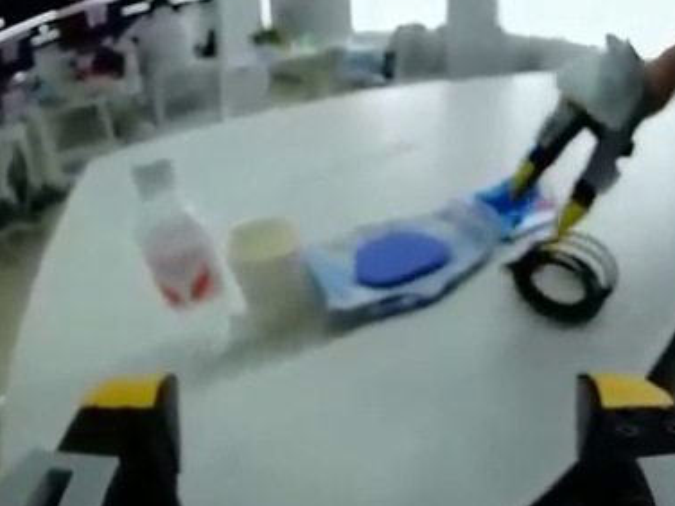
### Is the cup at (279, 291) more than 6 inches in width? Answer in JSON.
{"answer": false}

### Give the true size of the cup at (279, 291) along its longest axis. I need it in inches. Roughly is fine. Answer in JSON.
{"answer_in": 4}

